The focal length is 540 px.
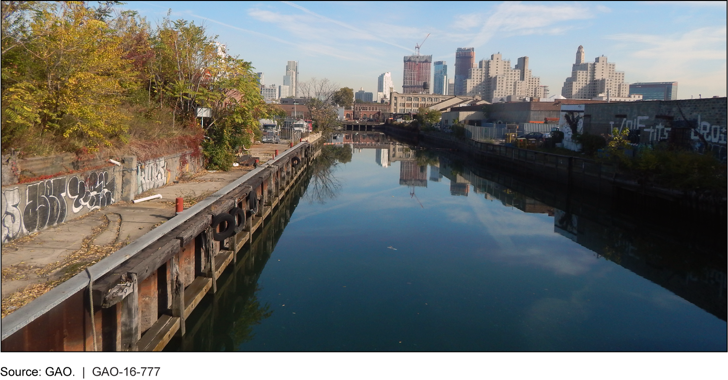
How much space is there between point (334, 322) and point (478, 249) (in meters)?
8.52

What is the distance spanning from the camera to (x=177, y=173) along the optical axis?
70.7ft

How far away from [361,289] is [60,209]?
782cm

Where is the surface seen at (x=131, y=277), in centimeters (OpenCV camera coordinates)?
(-388, 146, 895)

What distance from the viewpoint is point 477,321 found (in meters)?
12.9

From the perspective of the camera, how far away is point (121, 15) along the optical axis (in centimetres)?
2692

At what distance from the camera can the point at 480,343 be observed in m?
11.7

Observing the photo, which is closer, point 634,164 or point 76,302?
point 76,302

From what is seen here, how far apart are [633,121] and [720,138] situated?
9627mm

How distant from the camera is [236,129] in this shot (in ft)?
95.3

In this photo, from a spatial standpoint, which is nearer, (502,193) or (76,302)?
(76,302)

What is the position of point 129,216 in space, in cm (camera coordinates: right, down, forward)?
(-611, 69, 1396)

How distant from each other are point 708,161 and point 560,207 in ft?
26.3

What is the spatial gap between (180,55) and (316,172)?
21.2 metres

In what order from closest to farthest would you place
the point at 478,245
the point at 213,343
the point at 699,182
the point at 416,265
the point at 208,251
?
the point at 213,343 → the point at 208,251 → the point at 416,265 → the point at 478,245 → the point at 699,182

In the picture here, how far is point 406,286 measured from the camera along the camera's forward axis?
15.2 m

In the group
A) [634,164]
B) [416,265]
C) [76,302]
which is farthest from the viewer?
[634,164]

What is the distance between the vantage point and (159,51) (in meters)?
26.0

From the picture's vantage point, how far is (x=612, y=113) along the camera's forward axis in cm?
4175

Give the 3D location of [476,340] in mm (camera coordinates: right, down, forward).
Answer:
(2478, 3317, 11844)

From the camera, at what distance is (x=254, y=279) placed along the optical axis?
16594 mm

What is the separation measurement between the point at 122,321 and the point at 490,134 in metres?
58.0

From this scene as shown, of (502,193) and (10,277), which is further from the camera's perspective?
(502,193)
